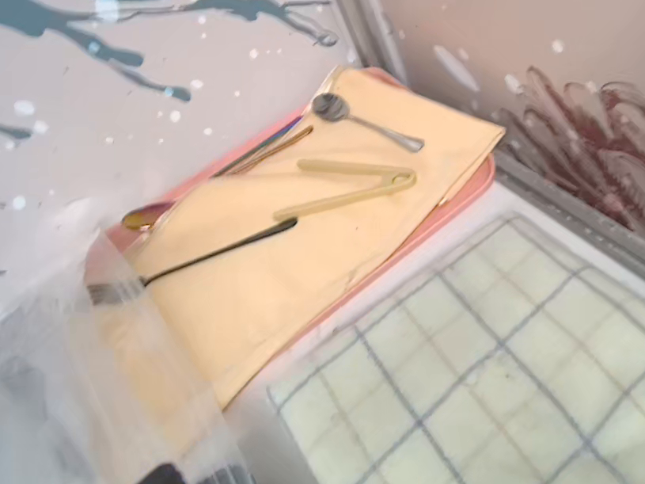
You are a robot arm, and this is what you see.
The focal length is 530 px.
Which one is more in the foreground, the checked cloth at (547, 416) or point (21, 451)?
A) point (21, 451)
B) the checked cloth at (547, 416)
Answer: B) the checked cloth at (547, 416)
What's nearer the camera in this picture, point (310, 390) or point (150, 111)?
A) point (150, 111)
B) point (310, 390)
Answer: B) point (310, 390)
I'd like the distance from the camera to point (536, 356).
A) 46.9cm
B) 29.8cm
C) 12.0cm
D) 19.0cm
Answer: B) 29.8cm
Give the depth of point (20, 196) relative to the camera.
A) 60.2cm
B) 37.6cm
Answer: A) 60.2cm
Please give distance of the checked cloth at (547, 416) from point (176, 160).
A) 8.8cm
B) 48.8cm
C) 15.6cm
D) 27.6cm
Answer: B) 48.8cm
Estimate depth: point (152, 287).
A) 23.5cm
B) 86.3cm
C) 55.9cm
D) 36.2cm
Answer: C) 55.9cm
